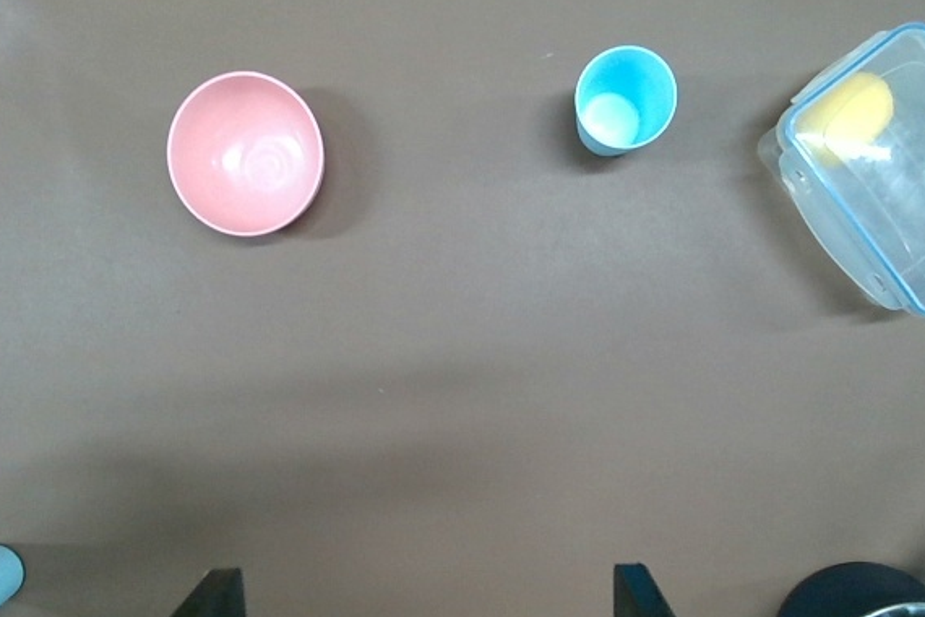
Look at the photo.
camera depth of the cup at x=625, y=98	21.3 inches
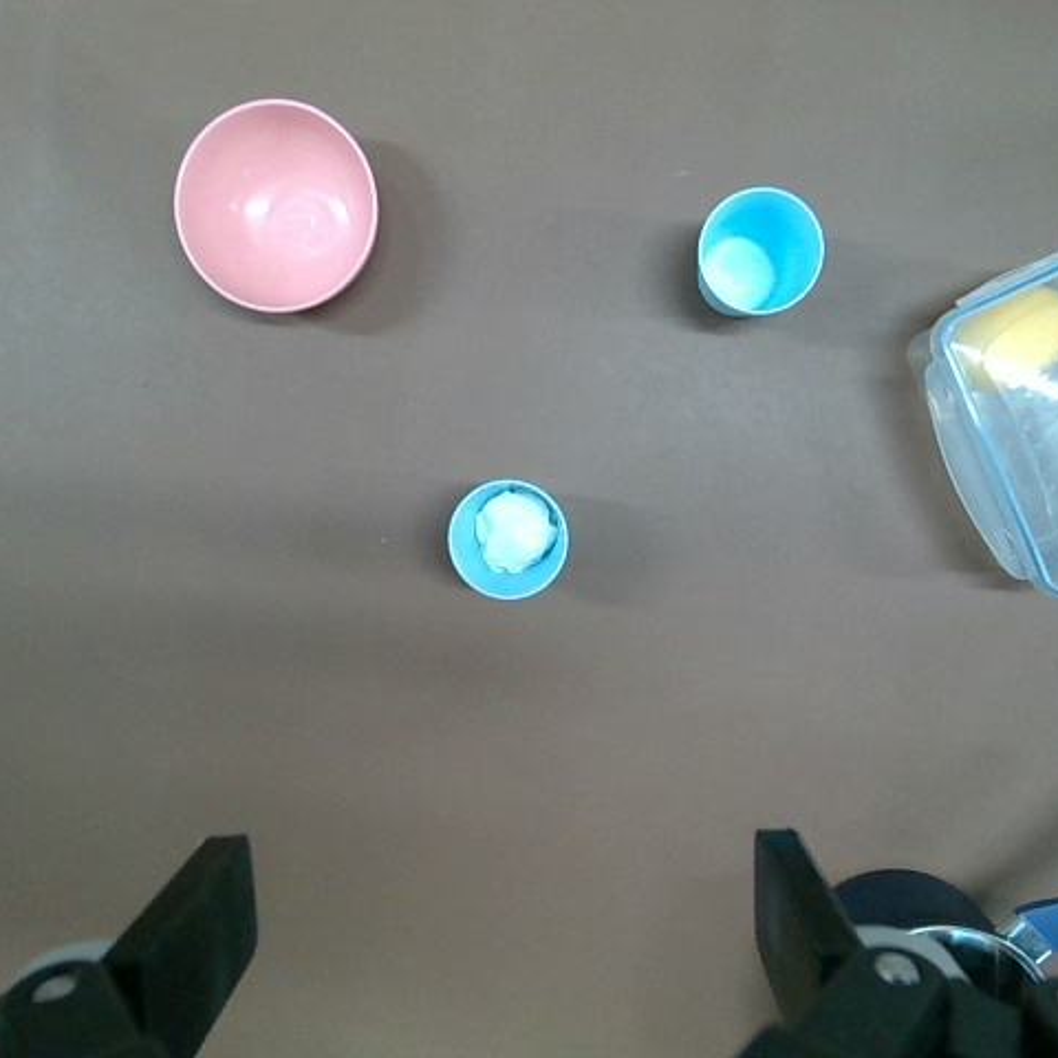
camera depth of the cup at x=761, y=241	22.9 inches
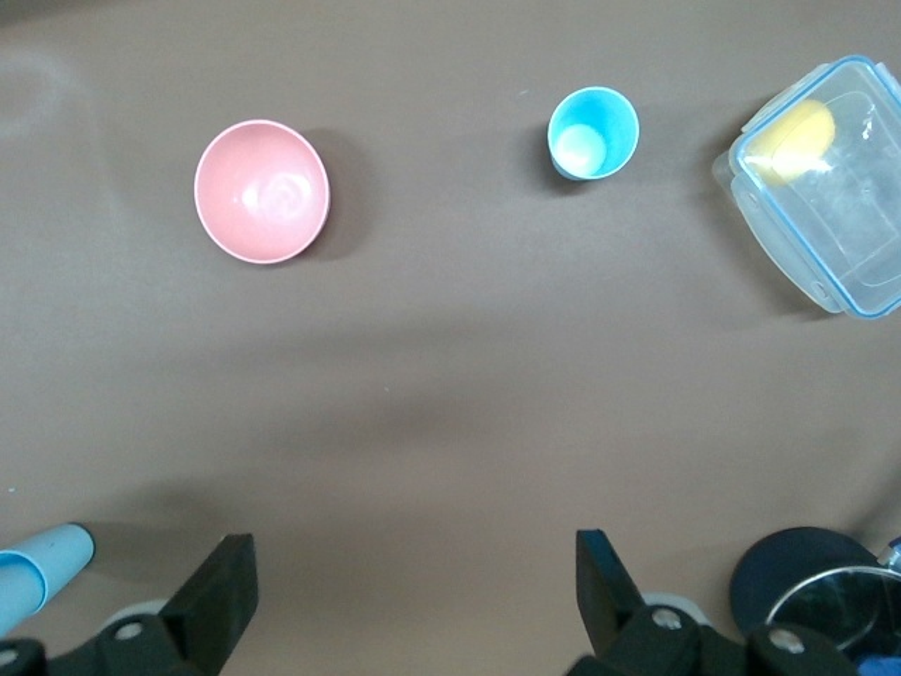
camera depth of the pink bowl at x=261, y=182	22.1 inches
